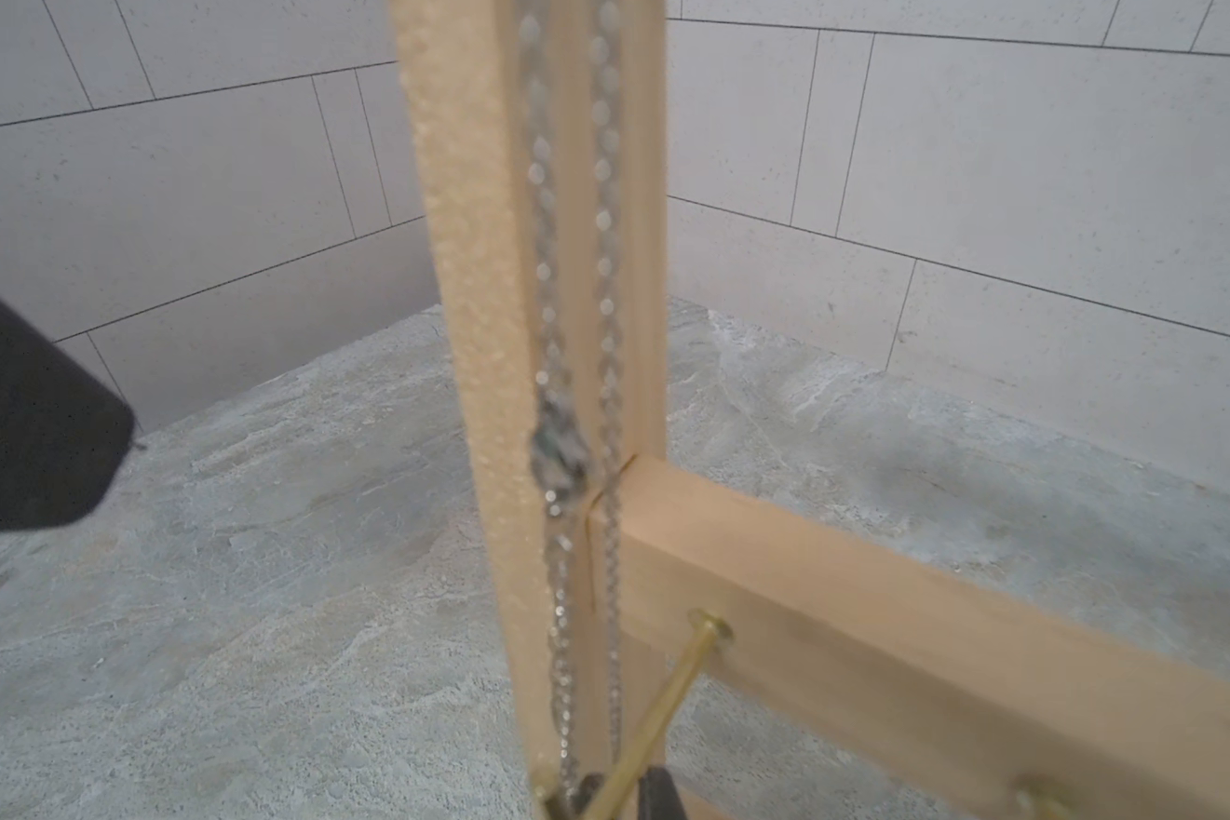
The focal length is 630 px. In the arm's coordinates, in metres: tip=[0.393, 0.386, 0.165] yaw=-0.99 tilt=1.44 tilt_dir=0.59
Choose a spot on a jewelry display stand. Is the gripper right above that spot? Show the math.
Jewelry display stand: pixel (1014, 679)
Going straight down, the gripper lands at: (625, 798)
Error right in the image ≈ 0.043 m
Error up in the image ≈ -0.008 m, after correcting for the viewing angle (in raw pixels, the point is above the landing spot)
Image right, in the arm's axes = (cos(yaw), sin(yaw)) = (cos(-0.99), sin(-0.99)) = (0.549, -0.836)
Image up, in the arm's axes = (-sin(yaw), cos(yaw)) = (0.836, 0.549)
Move = error right × image right + error up × image up = 0.043 × (0.549, -0.836) + (-0.008) × (0.836, 0.549) = (0.017, -0.040) m
Target = tip + move = (0.393, 0.386) + (0.017, -0.040) = (0.410, 0.346) m
Length of the move = √(0.017² + (-0.040)²) = 0.043 m
Lined up (within 0.02 m)? 0.043 ≥ 0.02, so no
